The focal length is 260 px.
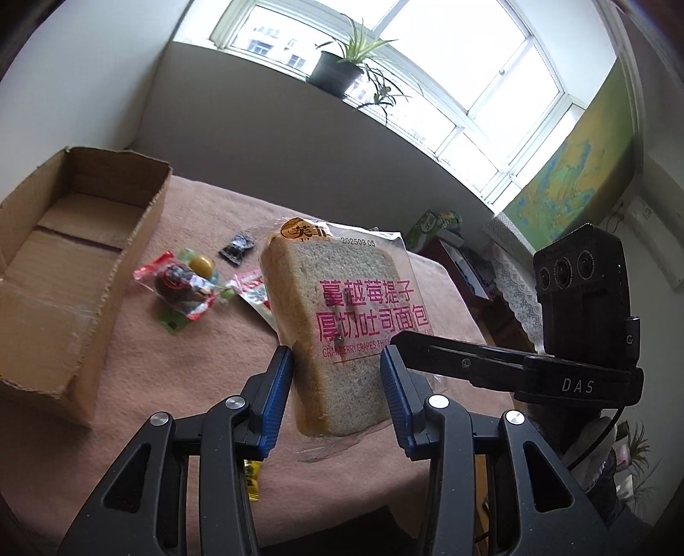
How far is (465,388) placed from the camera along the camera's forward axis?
1.106ft

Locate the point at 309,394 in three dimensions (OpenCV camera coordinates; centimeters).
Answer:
(-1.1, 4.4, 9.9)

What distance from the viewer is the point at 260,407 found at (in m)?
0.071

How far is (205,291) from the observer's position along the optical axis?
0.200 m

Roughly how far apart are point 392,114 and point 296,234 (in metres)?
1.666

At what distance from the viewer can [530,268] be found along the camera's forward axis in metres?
1.563

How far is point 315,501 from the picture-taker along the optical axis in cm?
14.7

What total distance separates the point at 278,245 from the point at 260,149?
2.362 feet

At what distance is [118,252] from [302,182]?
2.289 feet

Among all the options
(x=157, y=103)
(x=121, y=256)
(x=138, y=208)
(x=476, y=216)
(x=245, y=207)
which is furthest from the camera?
(x=476, y=216)

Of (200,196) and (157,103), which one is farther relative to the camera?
(157,103)

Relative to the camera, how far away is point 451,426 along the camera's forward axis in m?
0.061

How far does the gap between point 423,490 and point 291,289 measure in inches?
9.67

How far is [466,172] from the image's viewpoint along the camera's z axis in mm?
1791

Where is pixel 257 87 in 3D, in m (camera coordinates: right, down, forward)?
(-0.216, -0.531, 0.543)

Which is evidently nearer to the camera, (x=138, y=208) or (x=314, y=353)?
(x=314, y=353)

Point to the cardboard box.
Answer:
(86, 256)

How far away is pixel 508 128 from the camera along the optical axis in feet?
4.922

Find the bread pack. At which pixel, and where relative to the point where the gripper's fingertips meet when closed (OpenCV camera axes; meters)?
[342,325], offset (0.003, -0.017, -0.020)
